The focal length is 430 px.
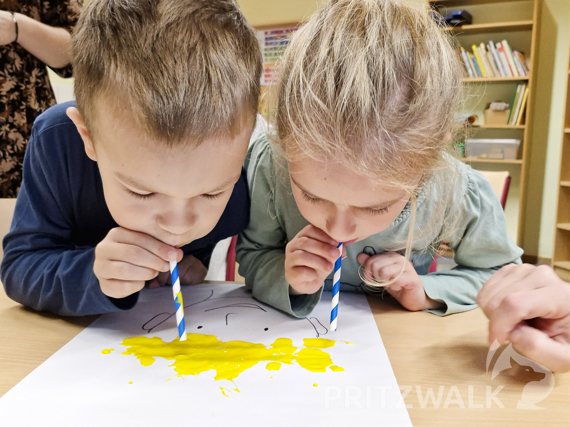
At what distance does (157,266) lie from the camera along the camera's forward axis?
1.59ft

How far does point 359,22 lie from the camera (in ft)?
1.42

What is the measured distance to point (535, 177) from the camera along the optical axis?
285 cm

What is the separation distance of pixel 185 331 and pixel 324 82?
328 millimetres

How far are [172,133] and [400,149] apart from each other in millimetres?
221

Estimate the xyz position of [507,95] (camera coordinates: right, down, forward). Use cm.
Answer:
(143, -76, 278)

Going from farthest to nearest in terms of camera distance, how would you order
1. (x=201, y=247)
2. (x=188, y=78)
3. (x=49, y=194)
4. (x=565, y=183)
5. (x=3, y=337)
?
(x=565, y=183), (x=201, y=247), (x=49, y=194), (x=3, y=337), (x=188, y=78)

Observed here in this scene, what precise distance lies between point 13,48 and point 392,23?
0.78 metres

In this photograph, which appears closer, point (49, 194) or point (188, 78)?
point (188, 78)

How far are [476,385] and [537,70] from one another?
2947 millimetres

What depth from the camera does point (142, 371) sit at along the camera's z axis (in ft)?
1.40

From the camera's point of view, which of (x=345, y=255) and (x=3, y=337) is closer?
(x=3, y=337)

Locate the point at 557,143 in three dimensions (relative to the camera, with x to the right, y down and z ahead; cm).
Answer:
(173, -45, 274)

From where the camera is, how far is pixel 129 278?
0.49 metres

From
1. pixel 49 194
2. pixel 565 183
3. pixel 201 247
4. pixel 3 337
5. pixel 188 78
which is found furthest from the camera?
pixel 565 183

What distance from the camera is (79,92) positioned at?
47 centimetres

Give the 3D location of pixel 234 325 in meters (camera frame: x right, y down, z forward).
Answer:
(-0.06, 0.14, 0.54)

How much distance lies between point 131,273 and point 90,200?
19 cm

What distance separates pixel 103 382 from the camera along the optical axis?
0.40 meters

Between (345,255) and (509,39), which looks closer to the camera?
(345,255)

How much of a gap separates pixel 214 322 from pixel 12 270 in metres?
0.27

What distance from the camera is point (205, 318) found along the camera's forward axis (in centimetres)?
56

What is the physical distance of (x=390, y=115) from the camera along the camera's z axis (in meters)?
0.41
